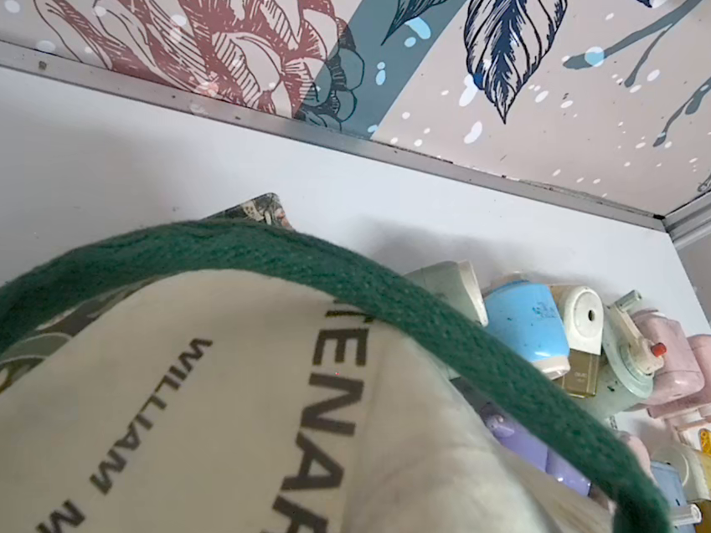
Compare the depth of the surface at 204,160 and the surface at 601,236; which is closer to the camera?
The surface at 204,160
Tell me the distance from the viewpoint to the surface at 516,153. Answer in m.
0.651m
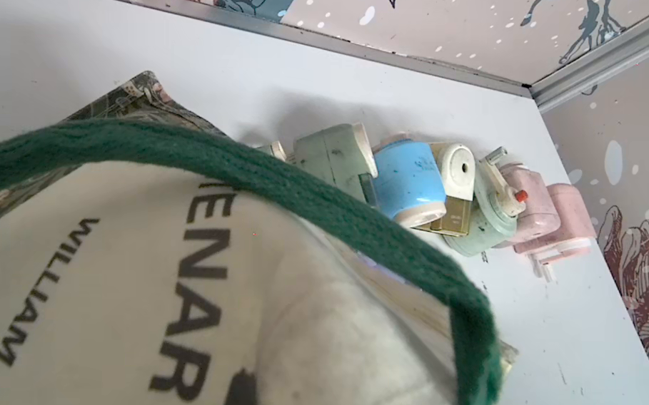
Compare the depth of the surface at 296,103 and the surface at 236,396; which is closer to the camera?
The surface at 236,396
Tell me the distance from the viewpoint to the surface at 546,117. Answer in m.
0.930m
